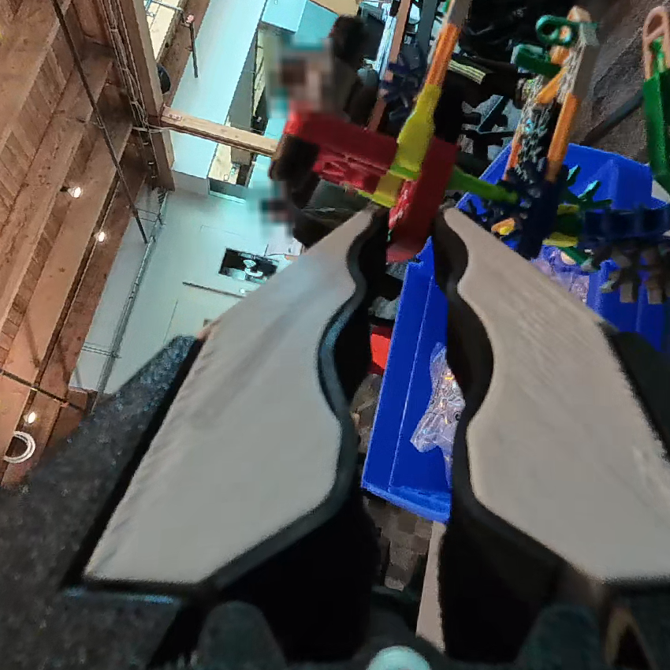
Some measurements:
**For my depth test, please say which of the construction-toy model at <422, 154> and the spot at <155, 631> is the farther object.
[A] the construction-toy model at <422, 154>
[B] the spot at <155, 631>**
A

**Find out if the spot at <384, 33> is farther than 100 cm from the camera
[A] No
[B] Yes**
B

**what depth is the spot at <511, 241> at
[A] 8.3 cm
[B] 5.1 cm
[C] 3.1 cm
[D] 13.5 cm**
D

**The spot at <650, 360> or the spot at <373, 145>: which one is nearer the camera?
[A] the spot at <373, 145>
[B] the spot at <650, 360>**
B

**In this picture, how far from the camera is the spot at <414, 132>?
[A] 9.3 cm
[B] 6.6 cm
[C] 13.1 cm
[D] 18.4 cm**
C

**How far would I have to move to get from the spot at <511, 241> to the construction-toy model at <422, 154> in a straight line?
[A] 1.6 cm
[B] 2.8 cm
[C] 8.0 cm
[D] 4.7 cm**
B

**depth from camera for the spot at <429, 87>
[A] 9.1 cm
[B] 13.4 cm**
B

